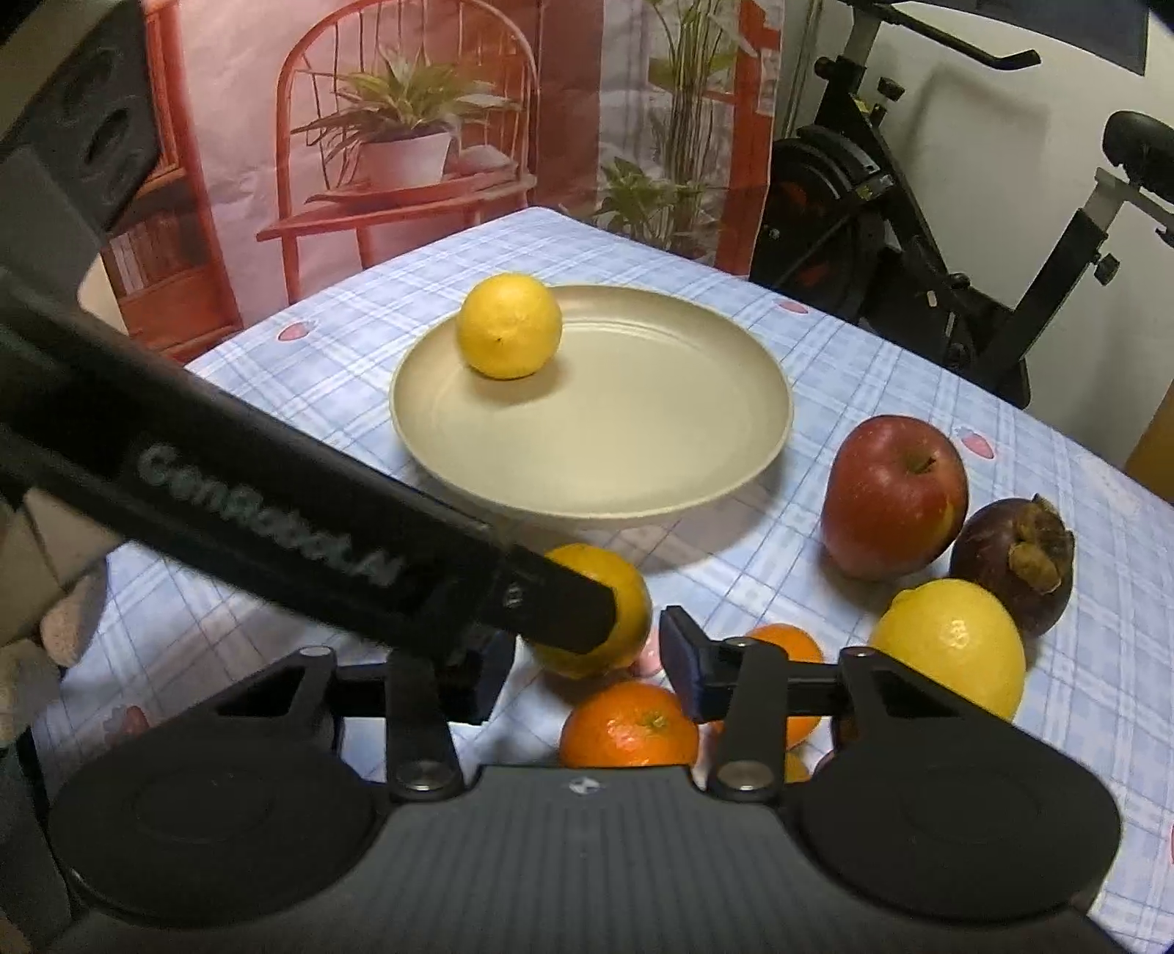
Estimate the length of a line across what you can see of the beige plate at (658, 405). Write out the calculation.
Actual size ≈ 18.2 cm
Opposite edges: (391, 405), (792, 405)
Apparent size = 792 - 391 = 401 px
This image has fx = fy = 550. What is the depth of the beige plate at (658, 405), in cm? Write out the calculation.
Depth = focal length * actual size / apparent size = 550 * 18.2 / 401 = 25.0 cm
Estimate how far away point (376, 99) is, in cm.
60.3
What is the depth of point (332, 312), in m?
0.354
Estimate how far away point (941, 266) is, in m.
0.679
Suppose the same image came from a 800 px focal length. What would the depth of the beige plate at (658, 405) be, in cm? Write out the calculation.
Depth = focal length * actual size / apparent size = 800 * 18.2 / 401 = 36.3 cm
